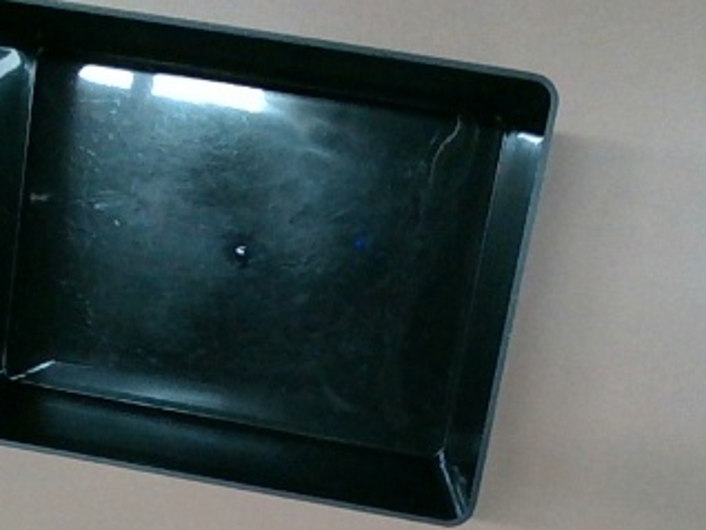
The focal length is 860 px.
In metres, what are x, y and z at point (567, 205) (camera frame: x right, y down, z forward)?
(0.133, -0.036, 0.550)

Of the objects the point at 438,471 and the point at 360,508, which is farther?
the point at 438,471

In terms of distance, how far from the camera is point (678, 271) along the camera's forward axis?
54.9cm

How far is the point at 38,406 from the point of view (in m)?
0.534

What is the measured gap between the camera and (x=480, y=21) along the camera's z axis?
1.787 feet

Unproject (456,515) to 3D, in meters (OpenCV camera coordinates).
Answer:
(0.058, 0.143, 0.479)

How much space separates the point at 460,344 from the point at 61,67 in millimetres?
312

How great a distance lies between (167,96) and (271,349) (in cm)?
17.5

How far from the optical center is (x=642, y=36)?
0.542 m

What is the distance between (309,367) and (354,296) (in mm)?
55

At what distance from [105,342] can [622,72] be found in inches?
14.58

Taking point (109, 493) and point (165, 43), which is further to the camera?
point (109, 493)

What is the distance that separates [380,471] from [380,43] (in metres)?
0.266

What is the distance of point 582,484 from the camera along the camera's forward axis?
1.836 feet

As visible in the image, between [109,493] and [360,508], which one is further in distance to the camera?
[109,493]

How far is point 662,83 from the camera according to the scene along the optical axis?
1.782 feet

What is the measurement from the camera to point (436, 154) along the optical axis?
55.0 cm

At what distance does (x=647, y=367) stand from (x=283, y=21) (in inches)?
12.47

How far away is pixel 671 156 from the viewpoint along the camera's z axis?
54.5 cm

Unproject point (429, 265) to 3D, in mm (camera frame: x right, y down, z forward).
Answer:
(48, 1, 554)

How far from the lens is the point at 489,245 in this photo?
1.799 feet
